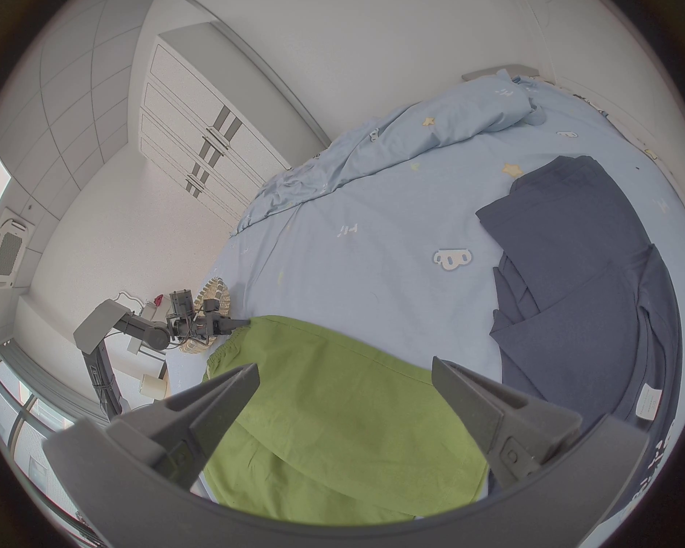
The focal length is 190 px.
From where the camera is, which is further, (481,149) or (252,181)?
(252,181)

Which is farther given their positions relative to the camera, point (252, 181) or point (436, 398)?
point (252, 181)

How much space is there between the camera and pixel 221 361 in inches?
13.61

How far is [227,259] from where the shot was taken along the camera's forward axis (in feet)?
3.006

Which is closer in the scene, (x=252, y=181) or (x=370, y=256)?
(x=370, y=256)

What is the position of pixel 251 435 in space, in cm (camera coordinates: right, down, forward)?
(-14.0, 25.1, 21.8)

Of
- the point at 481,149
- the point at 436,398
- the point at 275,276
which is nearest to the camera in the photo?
the point at 436,398

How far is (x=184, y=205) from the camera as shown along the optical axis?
198.1 cm

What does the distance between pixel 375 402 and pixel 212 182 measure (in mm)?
2158

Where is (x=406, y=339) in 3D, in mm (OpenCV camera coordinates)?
(75, 77, 208)

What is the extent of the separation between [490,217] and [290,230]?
0.531m

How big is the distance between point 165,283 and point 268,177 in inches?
102.40

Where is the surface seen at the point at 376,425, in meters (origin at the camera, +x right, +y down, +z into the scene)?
(0.034, 0.152, 0.157)

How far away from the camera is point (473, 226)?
0.229 metres

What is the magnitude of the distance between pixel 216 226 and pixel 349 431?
2.837 m

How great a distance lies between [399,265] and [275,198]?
2.478 feet

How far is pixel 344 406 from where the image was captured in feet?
0.587

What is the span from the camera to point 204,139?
1072 millimetres

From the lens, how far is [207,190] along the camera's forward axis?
164.8cm

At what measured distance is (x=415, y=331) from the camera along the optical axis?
8.18 inches

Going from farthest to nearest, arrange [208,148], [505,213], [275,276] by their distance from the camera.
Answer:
[208,148]
[275,276]
[505,213]

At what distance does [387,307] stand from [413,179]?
11.33 inches

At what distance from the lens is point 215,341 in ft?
1.583
